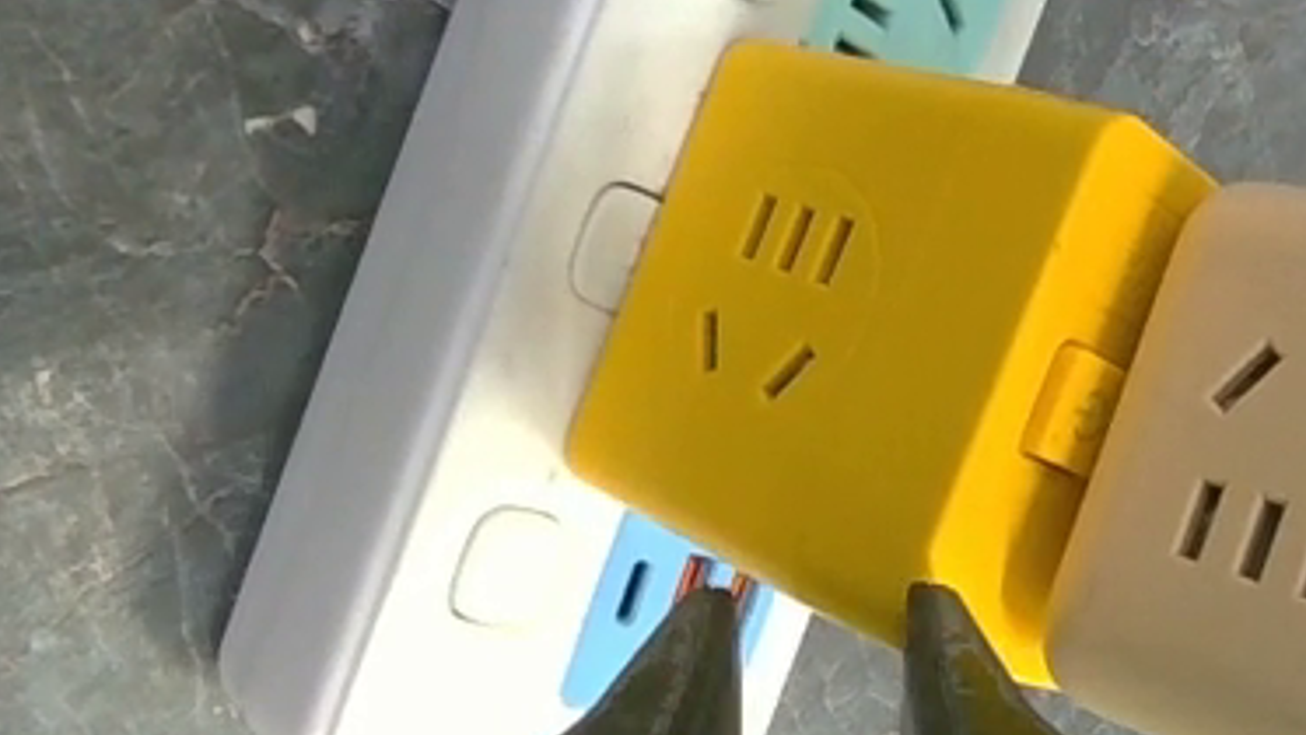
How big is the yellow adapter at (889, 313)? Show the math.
Actual size: about 5.7 cm
Edges: (794, 594), (968, 81)
Size in pixels = sqrt((968 - 794)^2 + (594 - 81)^2) = 542 px
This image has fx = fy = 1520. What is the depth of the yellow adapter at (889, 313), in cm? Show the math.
Depth = focal length * actual size / size in pixels = 1520 * 5.7 / 542 = 16.0 cm
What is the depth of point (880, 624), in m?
0.15
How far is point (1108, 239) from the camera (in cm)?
15.4
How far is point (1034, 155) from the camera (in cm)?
15.4
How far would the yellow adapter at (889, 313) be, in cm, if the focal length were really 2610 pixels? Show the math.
Depth = focal length * actual size / size in pixels = 2610 * 5.7 / 542 = 27.4 cm
